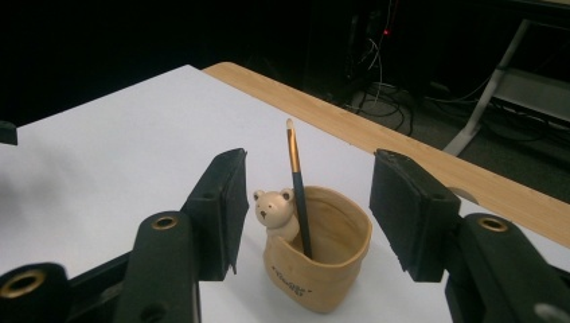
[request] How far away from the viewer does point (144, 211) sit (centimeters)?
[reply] 32.4
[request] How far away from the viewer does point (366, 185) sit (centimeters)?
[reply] 35.1
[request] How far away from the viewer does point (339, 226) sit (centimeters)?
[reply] 25.7
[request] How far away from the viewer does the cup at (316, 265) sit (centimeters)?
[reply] 19.2
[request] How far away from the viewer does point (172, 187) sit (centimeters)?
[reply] 35.1
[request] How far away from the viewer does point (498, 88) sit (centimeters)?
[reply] 133.0
